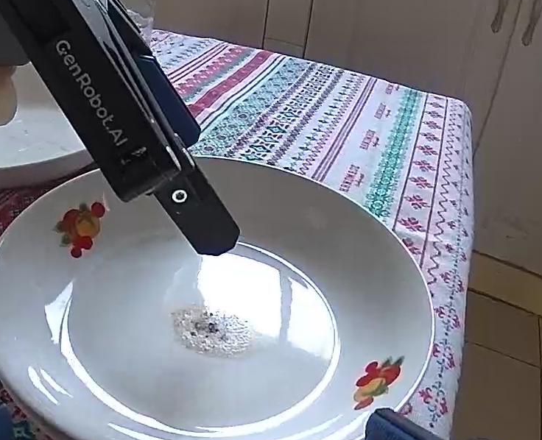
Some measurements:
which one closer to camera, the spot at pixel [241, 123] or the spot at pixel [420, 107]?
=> Between the spot at pixel [420, 107] and the spot at pixel [241, 123], the nearer to the camera turns out to be the spot at pixel [241, 123].
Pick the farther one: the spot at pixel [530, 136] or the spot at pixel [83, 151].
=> Of the spot at pixel [530, 136] and the spot at pixel [83, 151], the one sitting further away is the spot at pixel [530, 136].
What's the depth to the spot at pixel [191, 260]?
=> From where the picture was taken, the spot at pixel [191, 260] is about 26.7 cm away.
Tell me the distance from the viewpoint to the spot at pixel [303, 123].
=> The depth of the spot at pixel [303, 123] is 43.6 cm.
